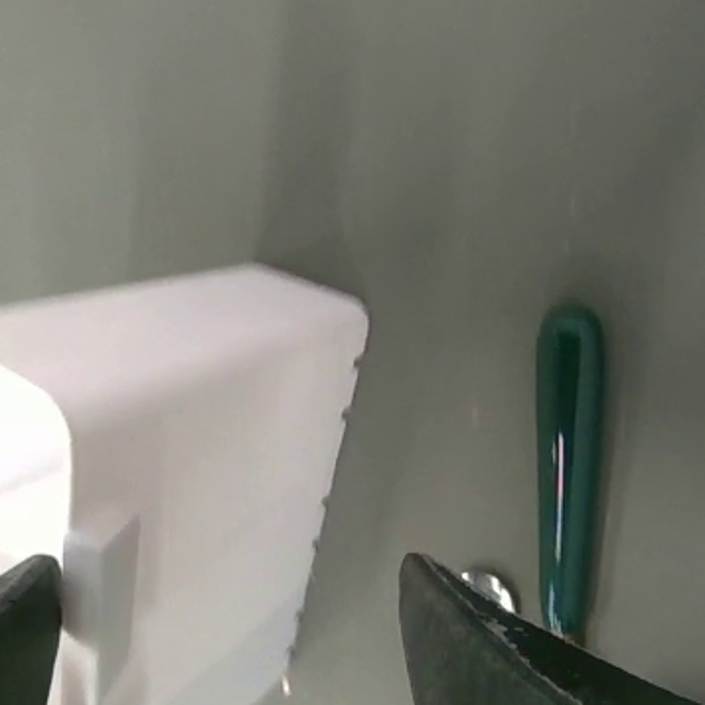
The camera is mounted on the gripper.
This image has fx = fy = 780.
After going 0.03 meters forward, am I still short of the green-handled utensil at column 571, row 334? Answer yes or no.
yes
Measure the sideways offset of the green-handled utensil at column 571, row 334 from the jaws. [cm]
Estimate: 7.4 centimeters to the right.
